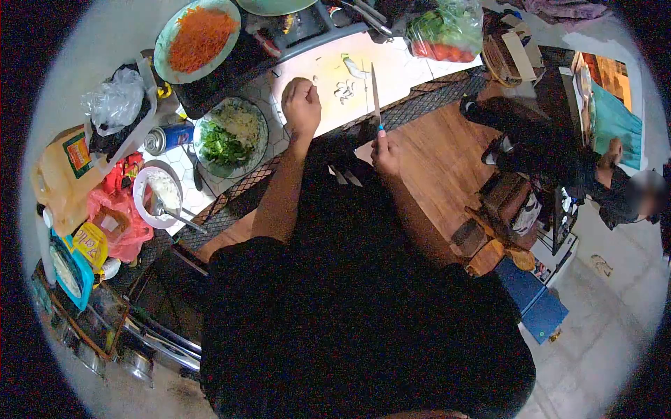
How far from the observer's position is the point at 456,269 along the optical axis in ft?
5.537

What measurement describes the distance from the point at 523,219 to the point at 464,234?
663mm

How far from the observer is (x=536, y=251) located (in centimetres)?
180.1

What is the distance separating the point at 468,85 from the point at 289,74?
5.121 feet

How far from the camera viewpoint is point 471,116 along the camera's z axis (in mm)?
1479

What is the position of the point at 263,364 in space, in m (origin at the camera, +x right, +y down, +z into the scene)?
(-0.290, 0.515, 0.543)

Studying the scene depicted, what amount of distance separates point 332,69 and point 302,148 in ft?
0.781

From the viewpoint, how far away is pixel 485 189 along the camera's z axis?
1.819m

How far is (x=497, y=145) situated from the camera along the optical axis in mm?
1591

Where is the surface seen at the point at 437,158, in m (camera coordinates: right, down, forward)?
(0.738, -0.439, 1.663)

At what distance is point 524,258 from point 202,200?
9.076 ft

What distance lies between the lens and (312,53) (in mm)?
431

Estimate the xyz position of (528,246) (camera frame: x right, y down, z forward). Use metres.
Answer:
(1.995, 0.393, 1.759)

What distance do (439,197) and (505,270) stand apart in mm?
1150

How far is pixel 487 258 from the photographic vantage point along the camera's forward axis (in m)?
1.710

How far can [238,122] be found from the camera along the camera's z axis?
1.513 feet

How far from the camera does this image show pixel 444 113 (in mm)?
1469
